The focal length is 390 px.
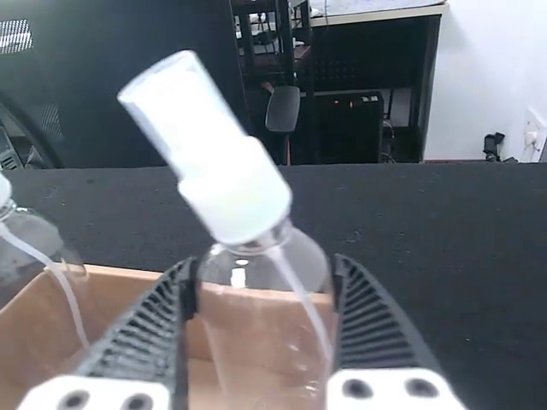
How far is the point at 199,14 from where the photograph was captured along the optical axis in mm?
572

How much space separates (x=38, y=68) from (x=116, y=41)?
0.494 feet

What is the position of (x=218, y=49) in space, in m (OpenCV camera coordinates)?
(-0.077, -0.236, 0.604)

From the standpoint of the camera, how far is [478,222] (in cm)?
25.6

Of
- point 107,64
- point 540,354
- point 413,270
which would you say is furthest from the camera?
point 107,64

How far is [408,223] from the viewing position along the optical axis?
266 millimetres

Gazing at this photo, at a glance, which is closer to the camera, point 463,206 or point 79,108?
point 463,206

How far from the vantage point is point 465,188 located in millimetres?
286

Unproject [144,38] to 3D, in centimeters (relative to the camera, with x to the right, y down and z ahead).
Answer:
(-18.5, -24.5, 58.6)

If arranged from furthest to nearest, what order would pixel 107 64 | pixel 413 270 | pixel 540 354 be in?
pixel 107 64 > pixel 413 270 > pixel 540 354

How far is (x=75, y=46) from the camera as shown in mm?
597

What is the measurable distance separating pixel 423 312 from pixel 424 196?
0.341ft

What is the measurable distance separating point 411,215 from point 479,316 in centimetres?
8.6

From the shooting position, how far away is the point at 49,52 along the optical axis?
1.992ft

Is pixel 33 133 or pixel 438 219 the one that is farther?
pixel 33 133

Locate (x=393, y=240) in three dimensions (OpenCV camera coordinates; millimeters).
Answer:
(82, 25, 255)

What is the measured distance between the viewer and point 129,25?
1.882 feet

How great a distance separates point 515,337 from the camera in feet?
0.620

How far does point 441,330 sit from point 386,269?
48 mm

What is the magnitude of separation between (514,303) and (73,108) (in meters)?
0.687

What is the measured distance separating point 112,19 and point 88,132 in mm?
214

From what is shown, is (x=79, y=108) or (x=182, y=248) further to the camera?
(x=79, y=108)

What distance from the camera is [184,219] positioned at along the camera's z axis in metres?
0.317
